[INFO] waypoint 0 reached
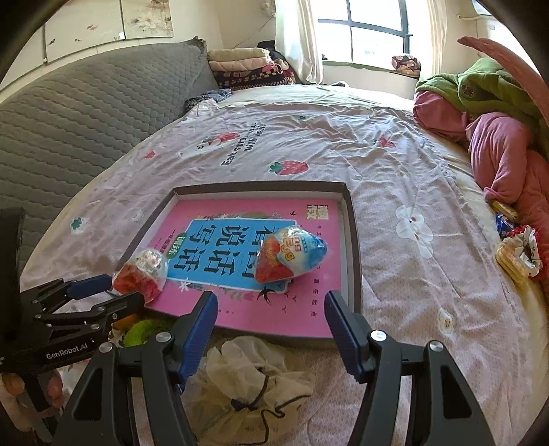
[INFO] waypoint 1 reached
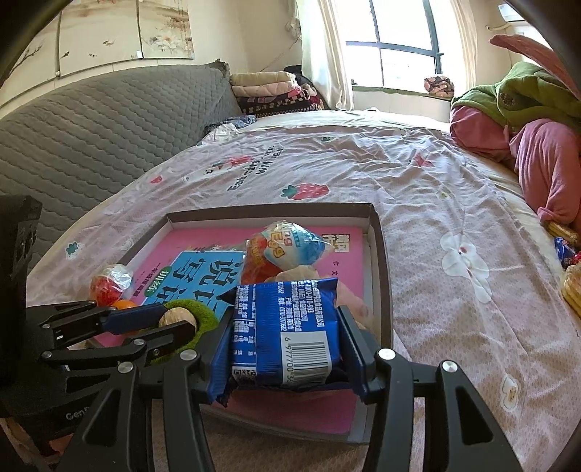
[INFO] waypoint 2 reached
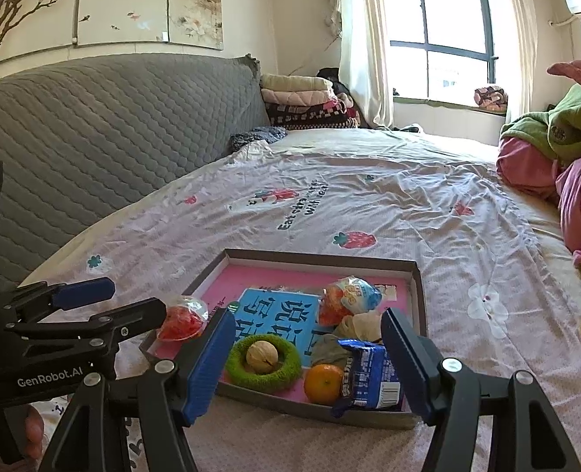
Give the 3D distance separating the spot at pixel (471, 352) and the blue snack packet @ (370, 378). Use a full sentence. The 3D distance between the spot at pixel (471, 352) and the blue snack packet @ (370, 378) comes to 14.5 centimeters.
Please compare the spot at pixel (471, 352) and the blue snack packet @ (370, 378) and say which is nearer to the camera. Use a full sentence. Of the spot at pixel (471, 352) and the blue snack packet @ (370, 378), the shallower in depth is the blue snack packet @ (370, 378).
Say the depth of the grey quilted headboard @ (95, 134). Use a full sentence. From where the picture was taken, the grey quilted headboard @ (95, 134) is about 64.3 centimeters away.
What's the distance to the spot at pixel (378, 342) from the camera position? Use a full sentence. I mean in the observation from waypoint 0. The spot at pixel (378, 342) sits 6.9 centimeters from the camera.
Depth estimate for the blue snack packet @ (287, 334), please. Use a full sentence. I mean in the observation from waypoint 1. The z-distance from the camera to the blue snack packet @ (287, 334) is 9.7 centimeters.
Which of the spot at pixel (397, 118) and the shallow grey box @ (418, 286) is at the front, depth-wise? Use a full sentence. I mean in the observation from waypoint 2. Between the spot at pixel (397, 118) and the shallow grey box @ (418, 286), the lens is nearest to the shallow grey box @ (418, 286).
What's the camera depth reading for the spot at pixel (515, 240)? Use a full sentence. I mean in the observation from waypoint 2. The spot at pixel (515, 240) has a depth from the camera of 36.9 centimeters.
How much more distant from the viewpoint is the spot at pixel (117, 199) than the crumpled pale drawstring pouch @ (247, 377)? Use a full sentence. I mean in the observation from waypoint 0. The camera's distance to the spot at pixel (117, 199) is greater than its distance to the crumpled pale drawstring pouch @ (247, 377) by 28.6 centimeters.
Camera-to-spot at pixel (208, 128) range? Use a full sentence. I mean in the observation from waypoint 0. Along the camera's viewing axis, the spot at pixel (208, 128) is 62.3 centimeters out.
